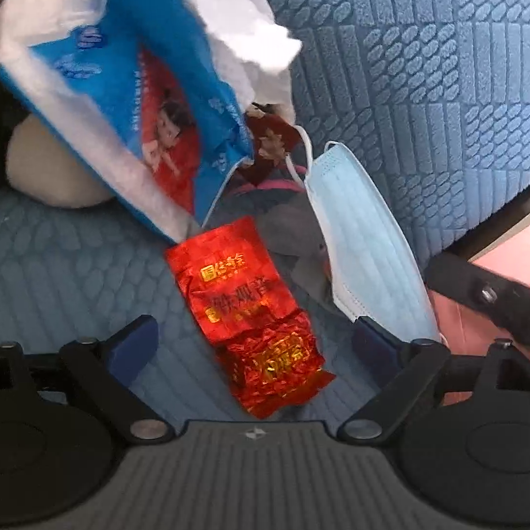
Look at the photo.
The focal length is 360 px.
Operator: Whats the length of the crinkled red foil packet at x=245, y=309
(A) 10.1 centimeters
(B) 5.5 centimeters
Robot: A
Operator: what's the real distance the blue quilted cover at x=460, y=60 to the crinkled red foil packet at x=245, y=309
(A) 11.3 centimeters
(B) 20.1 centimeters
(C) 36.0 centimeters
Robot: B
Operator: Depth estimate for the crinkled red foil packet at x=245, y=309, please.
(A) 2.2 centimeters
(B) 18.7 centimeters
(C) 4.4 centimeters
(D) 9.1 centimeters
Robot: B
